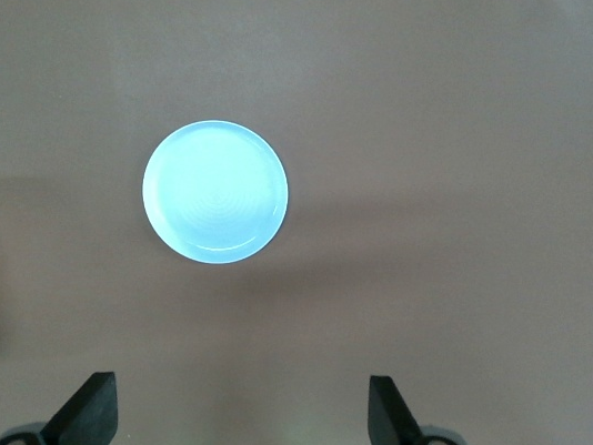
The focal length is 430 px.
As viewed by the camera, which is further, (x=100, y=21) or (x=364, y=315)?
(x=364, y=315)

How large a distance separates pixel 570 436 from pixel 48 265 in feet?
2.70

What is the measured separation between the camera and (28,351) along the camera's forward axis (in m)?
0.59

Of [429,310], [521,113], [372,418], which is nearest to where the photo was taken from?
[372,418]

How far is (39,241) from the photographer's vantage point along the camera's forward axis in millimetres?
555

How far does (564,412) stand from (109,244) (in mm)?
725

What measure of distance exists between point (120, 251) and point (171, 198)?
104 millimetres

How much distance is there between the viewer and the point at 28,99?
0.52 meters

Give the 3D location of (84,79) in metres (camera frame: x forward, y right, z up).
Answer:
(0.517, -0.261, 0.177)

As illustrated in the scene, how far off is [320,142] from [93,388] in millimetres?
463

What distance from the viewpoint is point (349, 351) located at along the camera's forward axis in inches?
24.57

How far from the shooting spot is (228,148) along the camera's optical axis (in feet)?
1.79

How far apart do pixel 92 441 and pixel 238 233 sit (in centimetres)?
44.7

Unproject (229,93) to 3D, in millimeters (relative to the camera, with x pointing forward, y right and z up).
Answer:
(534, -84, 161)

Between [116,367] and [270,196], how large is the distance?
0.34 m

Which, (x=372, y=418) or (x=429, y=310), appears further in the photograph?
(x=429, y=310)

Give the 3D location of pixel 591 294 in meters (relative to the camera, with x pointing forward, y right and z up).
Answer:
(0.633, 0.424, -0.104)

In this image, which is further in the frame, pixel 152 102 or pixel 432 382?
pixel 432 382

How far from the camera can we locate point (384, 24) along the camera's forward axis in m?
0.53

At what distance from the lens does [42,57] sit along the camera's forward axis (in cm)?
50.7

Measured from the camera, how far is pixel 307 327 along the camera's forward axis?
61.1 centimetres

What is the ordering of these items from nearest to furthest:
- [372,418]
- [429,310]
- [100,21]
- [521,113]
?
1. [372,418]
2. [100,21]
3. [521,113]
4. [429,310]

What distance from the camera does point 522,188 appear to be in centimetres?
59.0
